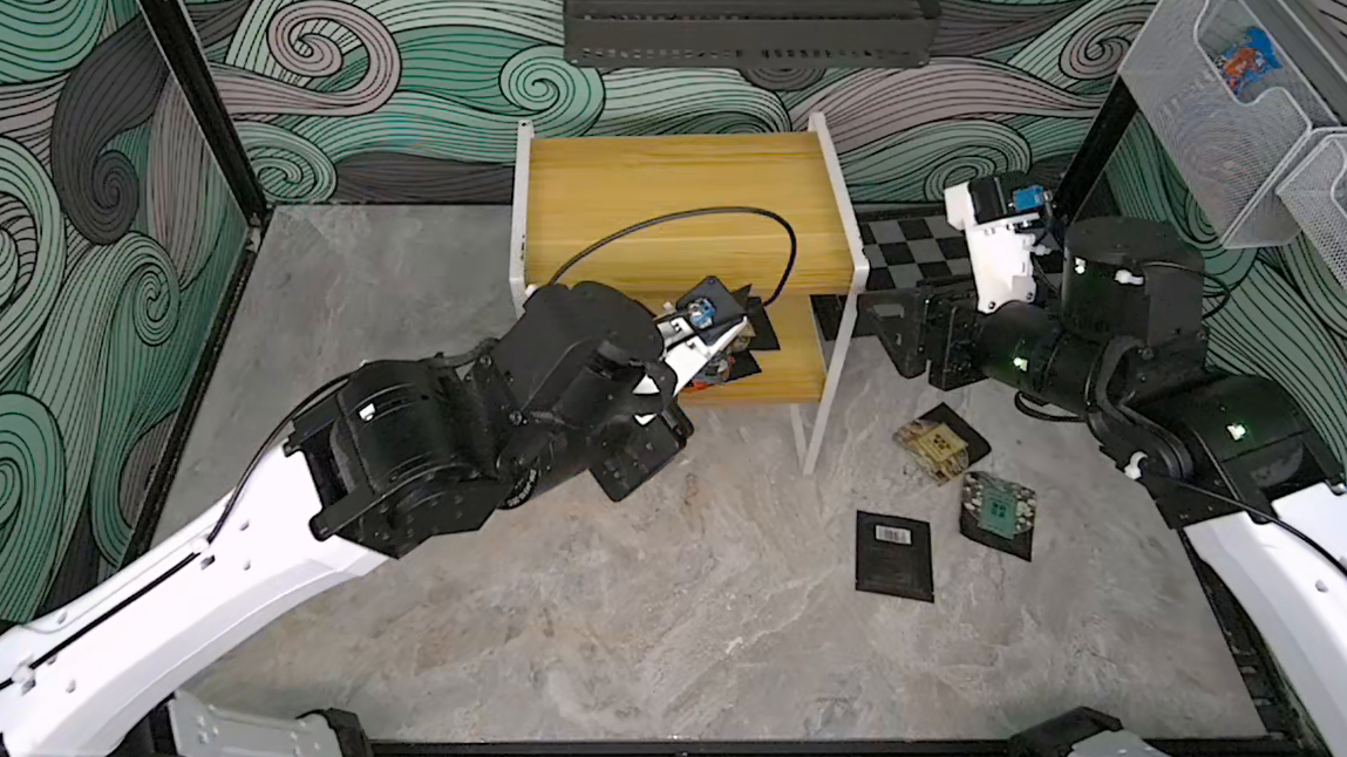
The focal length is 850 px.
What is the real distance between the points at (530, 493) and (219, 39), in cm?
88.9
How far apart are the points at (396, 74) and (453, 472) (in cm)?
84.7
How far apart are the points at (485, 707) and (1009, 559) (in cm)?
55.9
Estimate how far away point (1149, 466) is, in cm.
45.2
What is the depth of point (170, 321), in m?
1.06
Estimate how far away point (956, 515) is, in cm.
93.2
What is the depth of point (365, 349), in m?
1.08
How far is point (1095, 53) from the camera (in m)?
1.09
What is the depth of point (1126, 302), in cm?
47.5
